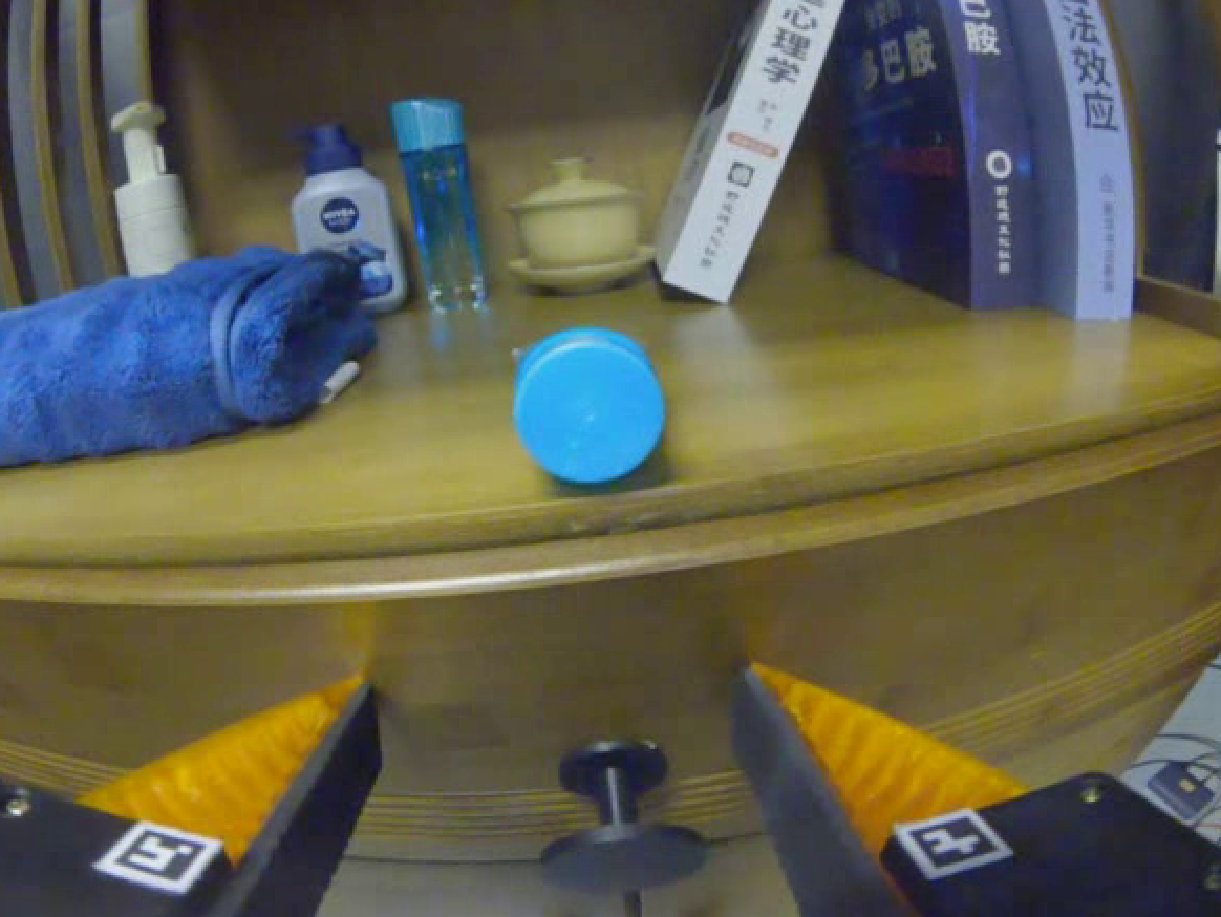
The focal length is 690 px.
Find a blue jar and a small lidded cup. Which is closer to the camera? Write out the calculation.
Blue jar: pixel (588, 406), depth ≈ 13.2 cm
Small lidded cup: pixel (577, 221), depth ≈ 34.9 cm
Compare the depths: 13.2 < 34.9
Closer to the camera: blue jar
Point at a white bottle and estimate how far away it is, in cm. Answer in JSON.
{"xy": [349, 215], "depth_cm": 37.8}
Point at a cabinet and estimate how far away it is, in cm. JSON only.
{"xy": [544, 632], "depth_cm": 13.1}
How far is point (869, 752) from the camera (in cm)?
9.9
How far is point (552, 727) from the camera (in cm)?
13.9
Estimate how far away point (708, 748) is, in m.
0.143
